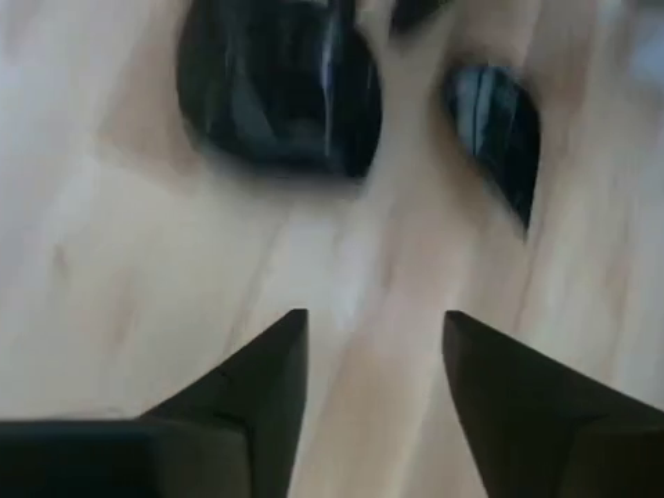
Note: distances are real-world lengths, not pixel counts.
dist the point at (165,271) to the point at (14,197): 6.8 cm.
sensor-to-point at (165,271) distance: 18.8 cm.
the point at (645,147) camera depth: 24.3 cm.
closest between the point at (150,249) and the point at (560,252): The point at (150,249).
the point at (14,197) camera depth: 18.3 cm.
